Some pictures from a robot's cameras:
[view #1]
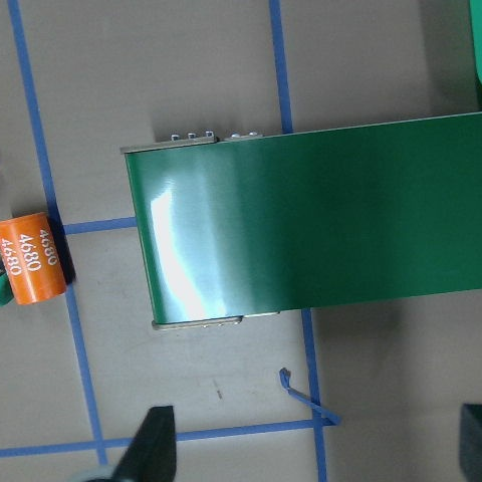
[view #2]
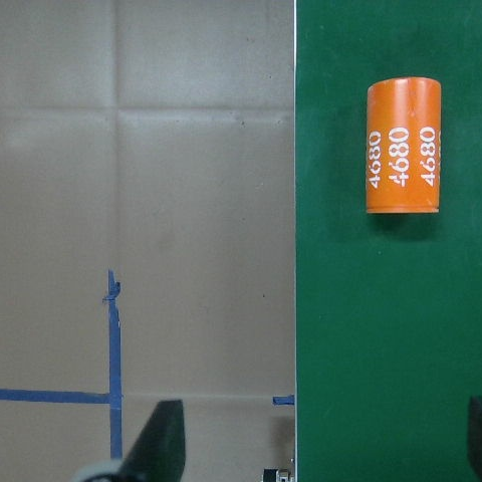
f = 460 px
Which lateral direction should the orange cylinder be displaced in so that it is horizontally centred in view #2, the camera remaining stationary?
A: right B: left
B
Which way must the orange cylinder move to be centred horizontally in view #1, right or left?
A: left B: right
B
